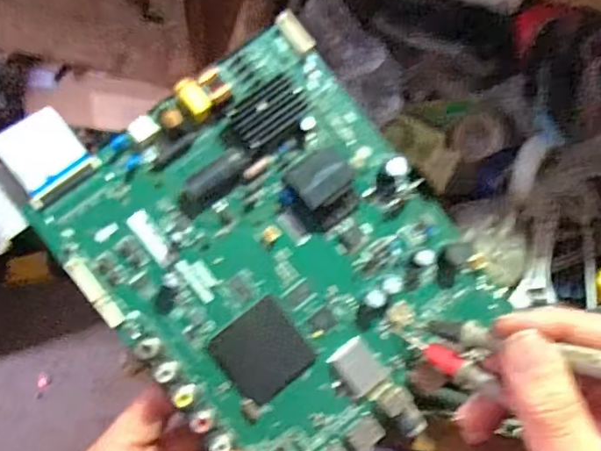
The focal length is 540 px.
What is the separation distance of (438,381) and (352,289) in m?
0.063

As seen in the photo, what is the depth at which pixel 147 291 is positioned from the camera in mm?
261

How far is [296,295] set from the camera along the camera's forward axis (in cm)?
27.4

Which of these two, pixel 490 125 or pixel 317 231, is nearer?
pixel 317 231

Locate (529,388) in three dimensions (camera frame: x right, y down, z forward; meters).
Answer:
(0.088, 0.064, 0.217)

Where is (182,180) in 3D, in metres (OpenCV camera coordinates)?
(-0.059, -0.022, 0.269)

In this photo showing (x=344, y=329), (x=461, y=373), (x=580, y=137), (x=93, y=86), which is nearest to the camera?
(x=461, y=373)

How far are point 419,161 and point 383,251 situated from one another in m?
0.158

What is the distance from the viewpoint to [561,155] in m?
0.414

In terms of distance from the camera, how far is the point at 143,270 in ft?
0.864

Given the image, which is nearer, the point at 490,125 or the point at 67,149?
the point at 67,149

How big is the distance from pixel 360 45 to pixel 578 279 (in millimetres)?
233

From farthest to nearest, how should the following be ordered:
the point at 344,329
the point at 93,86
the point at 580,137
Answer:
the point at 93,86
the point at 580,137
the point at 344,329

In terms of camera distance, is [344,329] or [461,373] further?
[344,329]

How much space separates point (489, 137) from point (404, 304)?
190 mm

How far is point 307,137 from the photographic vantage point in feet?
0.957

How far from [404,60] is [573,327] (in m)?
0.236

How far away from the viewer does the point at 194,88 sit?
270 mm

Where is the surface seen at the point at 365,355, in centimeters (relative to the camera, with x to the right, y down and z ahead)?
(3.2, 6.6, 27.5)

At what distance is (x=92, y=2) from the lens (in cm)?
41.0

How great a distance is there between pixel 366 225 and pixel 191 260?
92mm

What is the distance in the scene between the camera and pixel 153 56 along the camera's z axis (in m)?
0.448

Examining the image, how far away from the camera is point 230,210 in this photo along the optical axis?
10.92 inches
